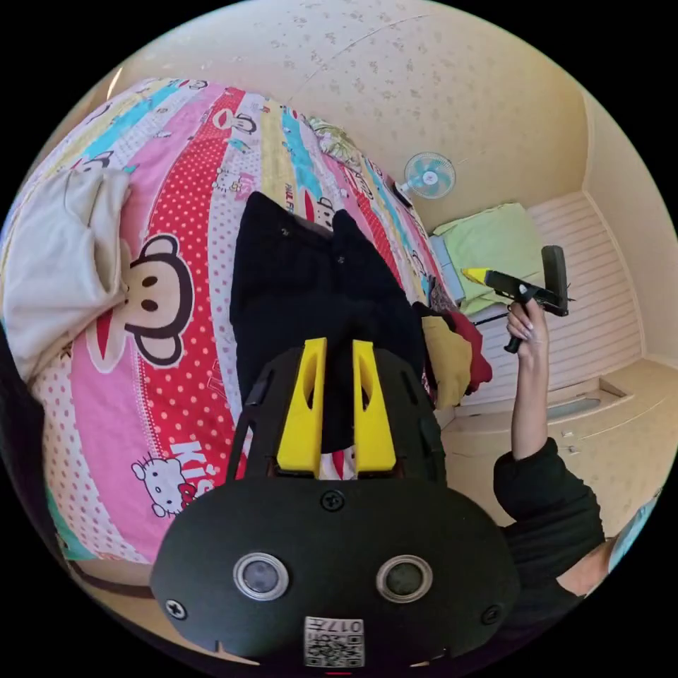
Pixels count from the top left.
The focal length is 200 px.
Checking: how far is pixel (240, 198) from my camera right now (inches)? 11.8 in
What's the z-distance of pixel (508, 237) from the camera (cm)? 136.2 cm
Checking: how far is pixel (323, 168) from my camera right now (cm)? 55.4 cm
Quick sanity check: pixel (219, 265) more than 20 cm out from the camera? yes
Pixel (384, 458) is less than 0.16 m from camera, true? yes
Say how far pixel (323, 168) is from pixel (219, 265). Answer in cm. 61.9 cm
